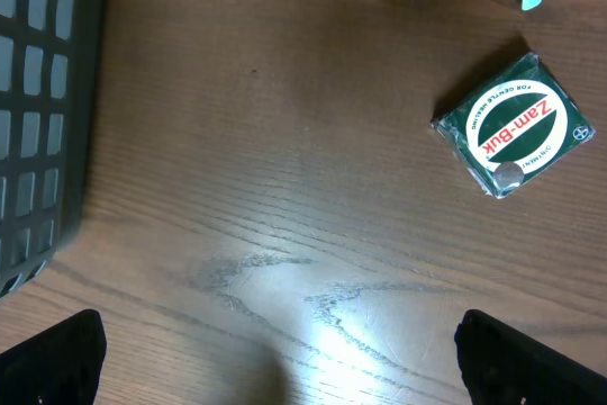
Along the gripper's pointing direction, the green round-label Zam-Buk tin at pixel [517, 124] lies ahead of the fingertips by 0.143m.
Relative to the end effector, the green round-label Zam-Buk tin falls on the right.
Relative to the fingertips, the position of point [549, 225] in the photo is higher.
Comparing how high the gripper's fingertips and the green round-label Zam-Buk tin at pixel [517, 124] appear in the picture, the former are lower.
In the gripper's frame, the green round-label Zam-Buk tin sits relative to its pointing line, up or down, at 0.020m up.
